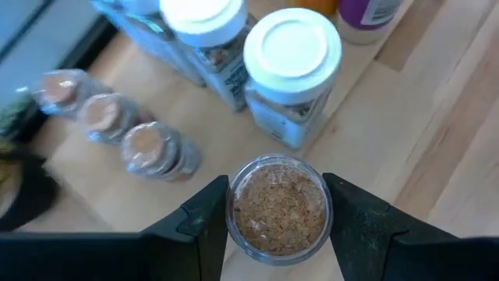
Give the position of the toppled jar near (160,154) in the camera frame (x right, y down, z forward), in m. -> (-0.062, 0.008, 0.171)
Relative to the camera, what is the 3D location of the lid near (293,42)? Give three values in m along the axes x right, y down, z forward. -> (0.020, -0.047, 0.117)
